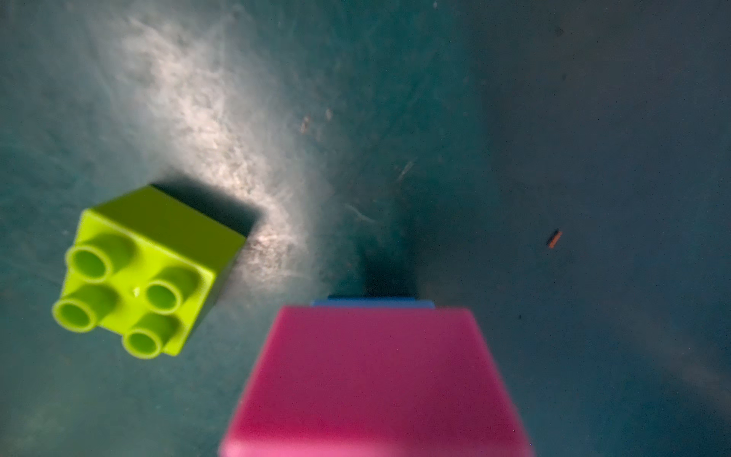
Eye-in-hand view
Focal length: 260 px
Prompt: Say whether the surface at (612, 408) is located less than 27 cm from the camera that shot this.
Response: yes

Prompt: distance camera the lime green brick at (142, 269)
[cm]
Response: approx. 6 cm

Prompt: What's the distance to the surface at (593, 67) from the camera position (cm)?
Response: approx. 7 cm

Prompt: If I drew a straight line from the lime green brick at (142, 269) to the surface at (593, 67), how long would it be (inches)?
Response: approx. 5 in

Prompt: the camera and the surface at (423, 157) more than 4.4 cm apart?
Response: yes

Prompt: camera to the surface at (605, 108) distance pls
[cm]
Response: approx. 7 cm

